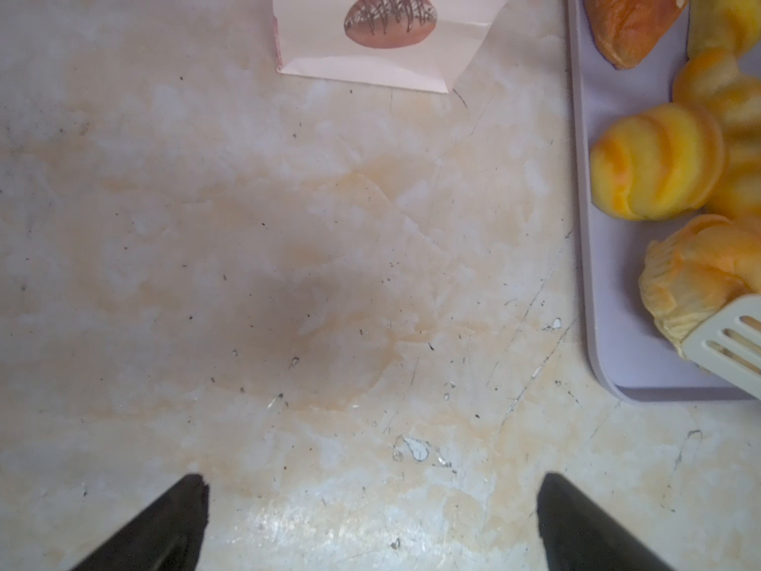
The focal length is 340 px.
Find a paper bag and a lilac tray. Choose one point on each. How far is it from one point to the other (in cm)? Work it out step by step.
Paper bag: pixel (396, 43), depth ~ 17.8 cm
Lilac tray: pixel (640, 368), depth ~ 23.0 cm
Offset across the image ~ 23.8 cm
Depth offset = 23.0 - 17.8 = 5.2 cm
Straight-line distance = sqrt(offset across the image**2 + depth offset**2) = sqrt(23.8**2 + 5.2**2) = 24.4 cm
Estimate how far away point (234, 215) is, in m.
0.189
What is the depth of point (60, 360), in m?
0.165
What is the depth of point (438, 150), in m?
0.219
